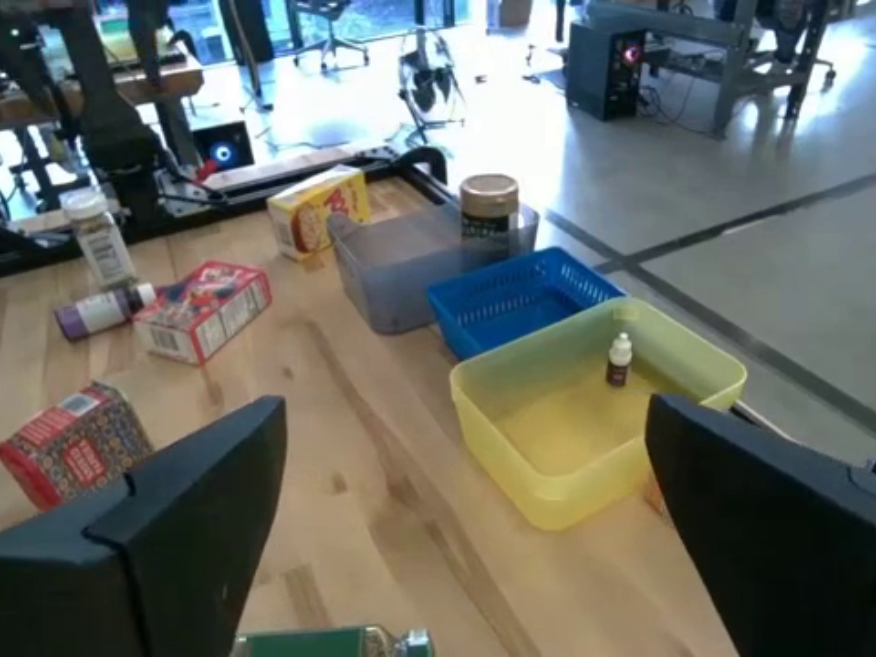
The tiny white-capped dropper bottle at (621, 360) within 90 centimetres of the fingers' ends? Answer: Yep.
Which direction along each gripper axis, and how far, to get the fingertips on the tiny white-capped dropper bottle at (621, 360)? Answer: Right: 14.9 centimetres, down: 14.1 centimetres and forward: 35.0 centimetres.
